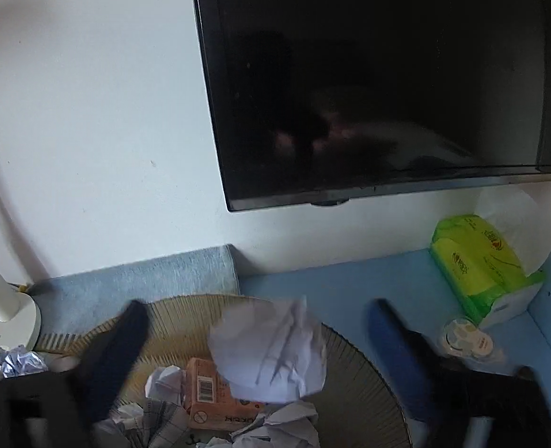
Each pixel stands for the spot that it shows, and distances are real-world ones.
the spot at (x=114, y=274) distance from the spot at (x=70, y=147): 0.169 m
the spot at (x=205, y=99)/the spot at (x=419, y=230) closer to camera: the spot at (x=205, y=99)
distance camera to the spot at (x=249, y=119): 0.146 m
camera range to the spot at (x=147, y=80): 0.216 m
distance from camera to the spot at (x=114, y=274): 0.327 m
